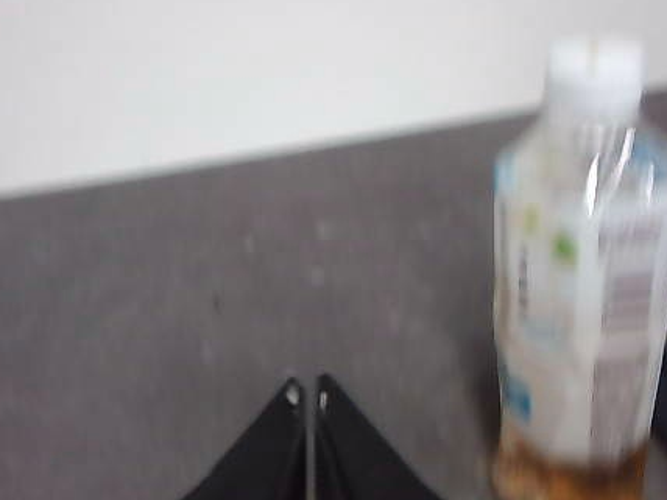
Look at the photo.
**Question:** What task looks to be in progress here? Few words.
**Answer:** Possibly approaching a bottle; nothing gripped yet

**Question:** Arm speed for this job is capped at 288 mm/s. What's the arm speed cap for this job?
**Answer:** 288 mm/s

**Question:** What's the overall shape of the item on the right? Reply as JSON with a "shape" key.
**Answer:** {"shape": "upright, roughly cylindrical, narrowing to a cap at the top"}

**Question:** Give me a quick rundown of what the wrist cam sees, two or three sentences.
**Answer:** A blurry view of a dark grey surface with a white area behind it. A plastic bottle with a white cap and a mostly white label stands on the right, with some amber-brown showing at its base. Dark gripper tips poke in at the bottom of the frame.

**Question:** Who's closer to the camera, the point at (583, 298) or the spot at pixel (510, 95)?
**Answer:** the point at (583, 298)

